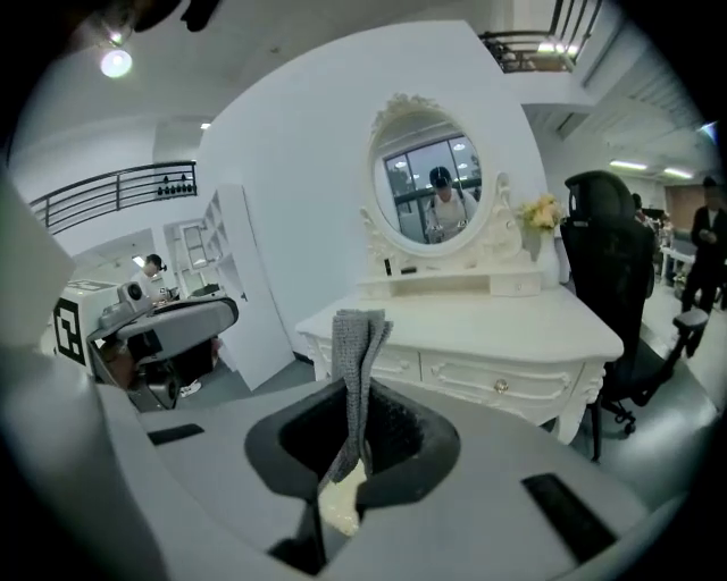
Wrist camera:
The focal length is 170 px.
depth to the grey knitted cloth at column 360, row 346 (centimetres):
10.0
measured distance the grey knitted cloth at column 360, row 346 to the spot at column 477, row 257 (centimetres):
67.1
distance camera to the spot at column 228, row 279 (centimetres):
173.9
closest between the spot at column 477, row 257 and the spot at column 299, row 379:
spot at column 477, row 257
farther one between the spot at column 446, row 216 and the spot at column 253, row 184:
spot at column 253, row 184
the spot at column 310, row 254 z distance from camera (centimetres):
108.1
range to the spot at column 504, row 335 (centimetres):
31.5
